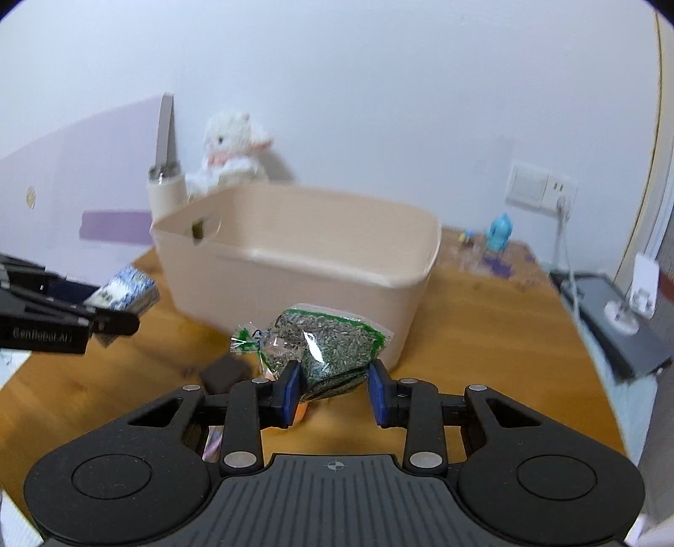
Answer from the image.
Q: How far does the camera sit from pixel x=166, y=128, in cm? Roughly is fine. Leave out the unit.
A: 60
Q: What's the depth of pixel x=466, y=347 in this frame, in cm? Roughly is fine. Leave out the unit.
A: 33
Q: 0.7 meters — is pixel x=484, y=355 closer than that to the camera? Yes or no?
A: yes
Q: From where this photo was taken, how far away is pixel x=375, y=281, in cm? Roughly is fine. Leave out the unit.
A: 22
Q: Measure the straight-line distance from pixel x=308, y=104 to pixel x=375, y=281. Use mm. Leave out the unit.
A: 520
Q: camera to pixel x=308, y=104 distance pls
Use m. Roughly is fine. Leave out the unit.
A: 0.56
